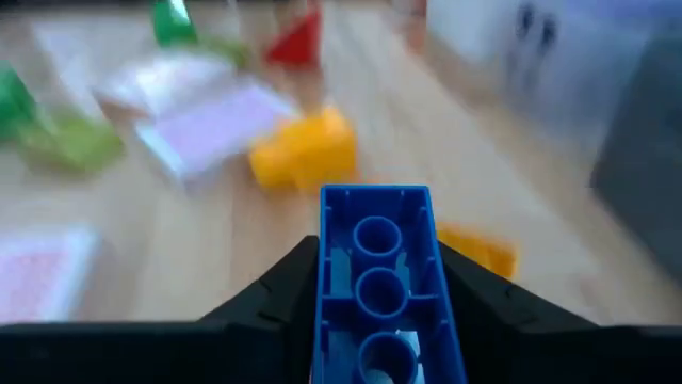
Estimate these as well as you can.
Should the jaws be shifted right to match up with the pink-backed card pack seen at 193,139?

no

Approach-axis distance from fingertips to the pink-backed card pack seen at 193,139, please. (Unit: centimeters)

approx. 11.7 cm

